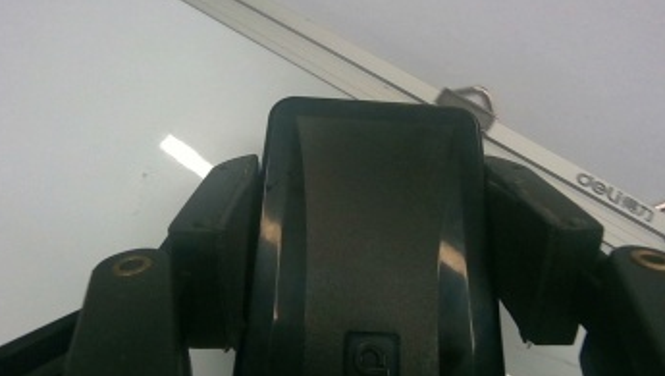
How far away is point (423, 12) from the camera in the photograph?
160mm

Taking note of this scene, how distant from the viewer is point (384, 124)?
0.091 meters

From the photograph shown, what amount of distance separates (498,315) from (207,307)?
52mm

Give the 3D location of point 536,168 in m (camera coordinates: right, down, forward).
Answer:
(0.059, -0.006, 0.120)

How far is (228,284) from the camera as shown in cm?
7.2

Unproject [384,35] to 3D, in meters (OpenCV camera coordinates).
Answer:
(0.019, -0.056, 0.155)

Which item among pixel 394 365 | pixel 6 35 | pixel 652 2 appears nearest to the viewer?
pixel 394 365

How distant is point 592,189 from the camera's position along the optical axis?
0.382ft

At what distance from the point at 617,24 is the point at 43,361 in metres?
0.204

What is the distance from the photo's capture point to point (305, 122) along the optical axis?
0.092 metres

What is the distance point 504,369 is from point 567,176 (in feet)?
0.226

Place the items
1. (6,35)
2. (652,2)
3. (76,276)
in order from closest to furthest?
(76,276) → (6,35) → (652,2)

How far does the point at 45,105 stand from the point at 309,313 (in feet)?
0.362

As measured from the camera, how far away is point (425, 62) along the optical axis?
150mm

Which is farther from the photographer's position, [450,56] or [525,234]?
[450,56]

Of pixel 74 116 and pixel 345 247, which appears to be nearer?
pixel 345 247

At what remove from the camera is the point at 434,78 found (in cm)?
14.7

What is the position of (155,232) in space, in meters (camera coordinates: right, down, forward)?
(-0.048, 0.012, 0.114)

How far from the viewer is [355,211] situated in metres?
0.082

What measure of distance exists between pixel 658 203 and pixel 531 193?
0.271 ft

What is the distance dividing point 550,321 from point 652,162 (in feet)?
0.318

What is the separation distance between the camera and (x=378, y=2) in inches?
6.35
